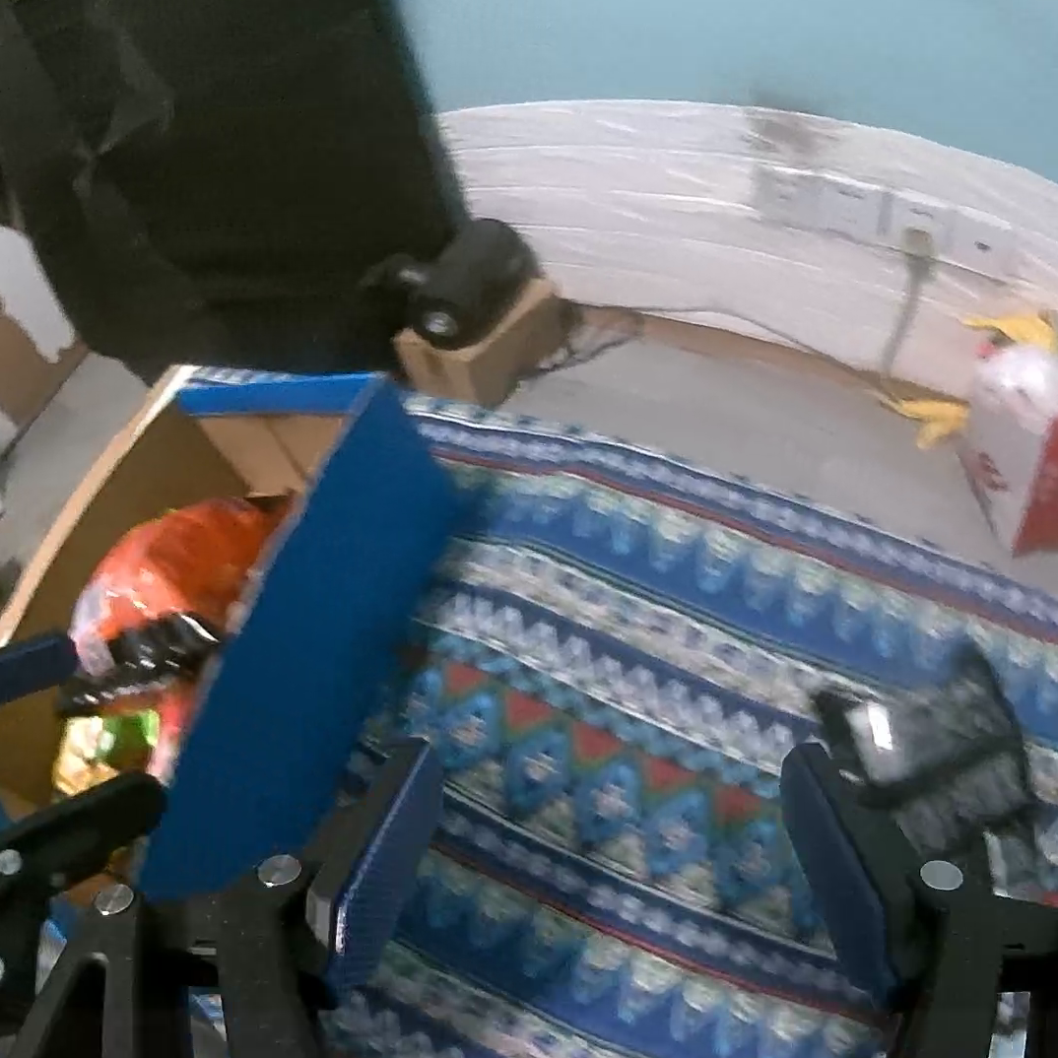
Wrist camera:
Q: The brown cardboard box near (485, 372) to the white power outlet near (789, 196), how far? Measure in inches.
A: 20.1
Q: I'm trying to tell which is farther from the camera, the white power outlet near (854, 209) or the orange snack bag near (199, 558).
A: white power outlet
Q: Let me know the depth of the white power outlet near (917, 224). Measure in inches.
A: 22.4
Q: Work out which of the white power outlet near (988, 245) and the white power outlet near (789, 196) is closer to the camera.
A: white power outlet near (988, 245)
